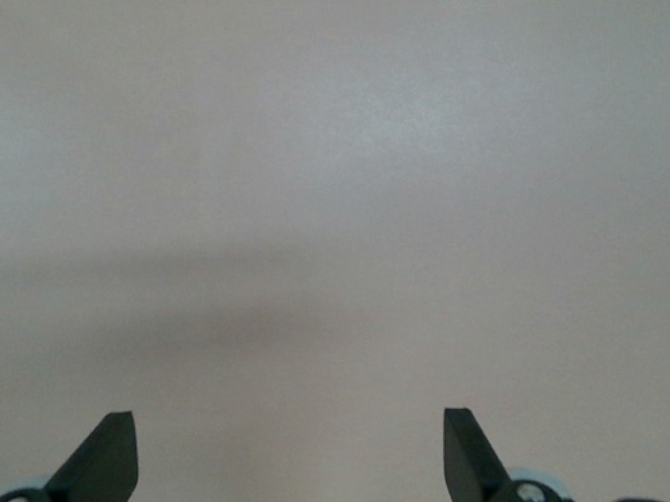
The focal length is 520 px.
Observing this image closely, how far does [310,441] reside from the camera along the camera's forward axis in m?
0.669

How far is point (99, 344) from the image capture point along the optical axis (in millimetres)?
645

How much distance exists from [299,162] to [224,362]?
10.35 inches

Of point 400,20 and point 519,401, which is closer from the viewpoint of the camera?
point 400,20

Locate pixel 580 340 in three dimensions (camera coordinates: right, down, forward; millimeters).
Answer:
(305, 111, 658)

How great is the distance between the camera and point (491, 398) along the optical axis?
26.21 inches

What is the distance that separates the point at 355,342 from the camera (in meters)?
0.652

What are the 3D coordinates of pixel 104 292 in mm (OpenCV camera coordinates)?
(-282, 50, 635)

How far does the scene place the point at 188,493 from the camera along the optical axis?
676 millimetres

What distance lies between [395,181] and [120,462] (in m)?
0.519

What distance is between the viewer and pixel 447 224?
63.3cm

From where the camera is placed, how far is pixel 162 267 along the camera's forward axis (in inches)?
24.91

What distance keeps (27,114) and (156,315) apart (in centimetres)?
28.4

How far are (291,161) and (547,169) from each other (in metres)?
0.307

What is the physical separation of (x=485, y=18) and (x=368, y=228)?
0.281 m

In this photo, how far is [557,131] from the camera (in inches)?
24.38

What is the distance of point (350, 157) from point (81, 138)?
32.0cm

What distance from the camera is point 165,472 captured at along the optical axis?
67.1 cm

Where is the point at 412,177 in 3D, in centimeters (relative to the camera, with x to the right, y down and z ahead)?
(9.3, -8.8, 62.3)

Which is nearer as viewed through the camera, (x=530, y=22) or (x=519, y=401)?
(x=530, y=22)
